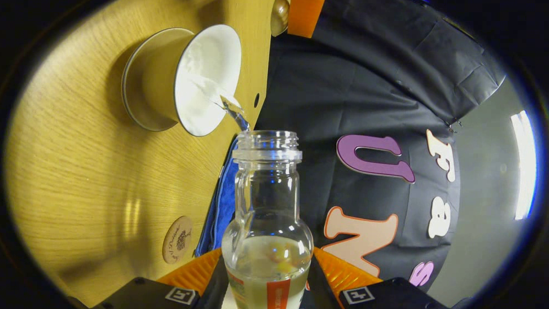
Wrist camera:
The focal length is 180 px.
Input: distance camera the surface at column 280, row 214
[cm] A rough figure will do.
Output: Around 10 cm.
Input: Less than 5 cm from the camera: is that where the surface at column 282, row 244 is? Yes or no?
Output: No
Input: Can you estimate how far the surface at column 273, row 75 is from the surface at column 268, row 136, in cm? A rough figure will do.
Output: About 85 cm.
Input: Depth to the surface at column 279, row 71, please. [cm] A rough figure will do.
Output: The surface at column 279, row 71 sits about 83 cm away.
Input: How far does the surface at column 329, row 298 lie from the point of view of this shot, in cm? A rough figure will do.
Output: It's about 6 cm away.
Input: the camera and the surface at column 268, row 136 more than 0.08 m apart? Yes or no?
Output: Yes
